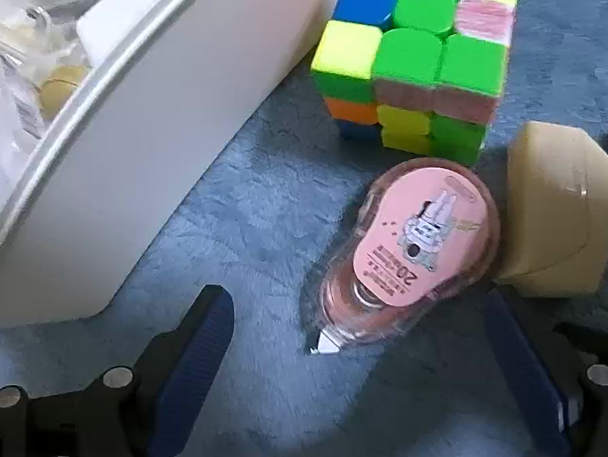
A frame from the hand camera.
### Pushing the white bin seen at (x=136, y=137) rightward: does that bring it nearer the image centre?
Yes

### Sweeping upward from the bottom border of the picture, would the pink correction tape dispenser be reached after the multicoloured puzzle cube seen at (x=412, y=54)?
No

### If this photo were rotated 90 degrees clockwise, would the pink correction tape dispenser end up nearer the top or bottom?
Bottom

